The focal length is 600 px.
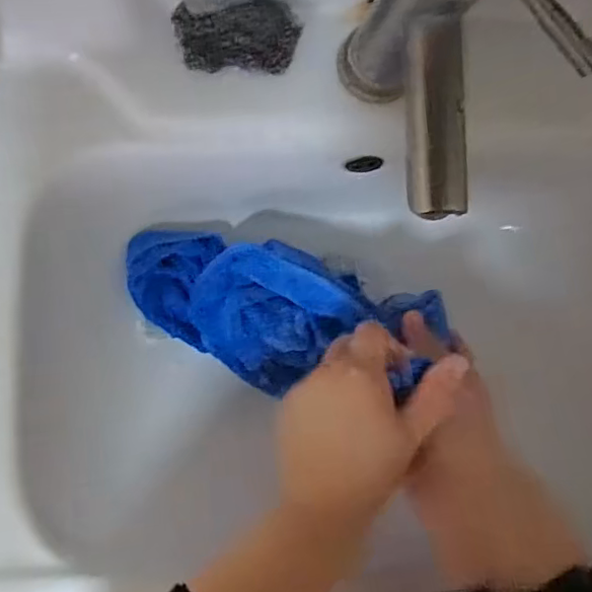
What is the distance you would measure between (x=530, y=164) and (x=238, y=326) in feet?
0.863

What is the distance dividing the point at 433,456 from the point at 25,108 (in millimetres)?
335

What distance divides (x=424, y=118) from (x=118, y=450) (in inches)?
12.22

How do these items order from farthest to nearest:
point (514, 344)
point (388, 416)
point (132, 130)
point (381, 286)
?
point (381, 286)
point (514, 344)
point (132, 130)
point (388, 416)

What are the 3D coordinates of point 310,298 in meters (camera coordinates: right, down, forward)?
(0.010, 0.001, 0.455)

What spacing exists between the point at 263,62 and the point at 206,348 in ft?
0.761

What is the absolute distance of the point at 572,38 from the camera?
26.6 cm

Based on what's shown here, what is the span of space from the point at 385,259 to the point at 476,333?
0.102 meters

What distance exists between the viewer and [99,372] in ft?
1.423

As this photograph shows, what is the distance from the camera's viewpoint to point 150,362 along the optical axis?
1.557 ft

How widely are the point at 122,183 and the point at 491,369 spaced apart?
0.339 meters

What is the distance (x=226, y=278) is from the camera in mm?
468

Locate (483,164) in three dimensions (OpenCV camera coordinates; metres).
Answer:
(0.155, -0.110, 0.514)

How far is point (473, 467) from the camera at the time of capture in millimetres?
350

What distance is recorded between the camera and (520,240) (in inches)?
19.97

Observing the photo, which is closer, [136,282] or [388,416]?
[388,416]

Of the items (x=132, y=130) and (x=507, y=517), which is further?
(x=132, y=130)

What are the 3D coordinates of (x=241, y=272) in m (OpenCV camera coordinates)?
(-0.042, -0.019, 0.464)

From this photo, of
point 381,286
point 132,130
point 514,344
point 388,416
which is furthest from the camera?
point 381,286

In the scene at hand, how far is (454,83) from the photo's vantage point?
0.310 meters

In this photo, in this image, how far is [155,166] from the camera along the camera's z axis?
1.439 ft

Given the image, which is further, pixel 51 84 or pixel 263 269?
pixel 263 269

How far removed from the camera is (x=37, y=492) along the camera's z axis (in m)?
0.399
